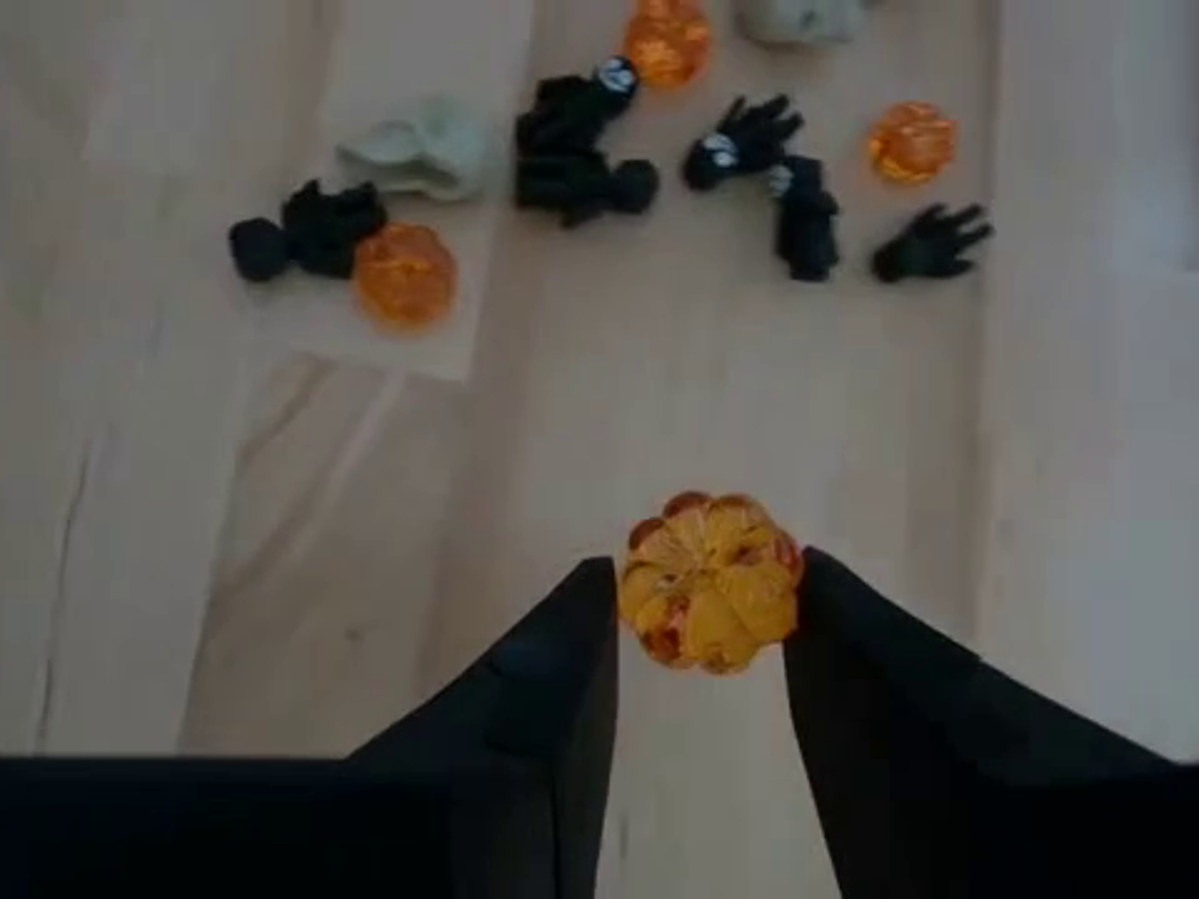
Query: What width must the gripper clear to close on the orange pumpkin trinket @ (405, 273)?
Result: around 2.2 centimetres
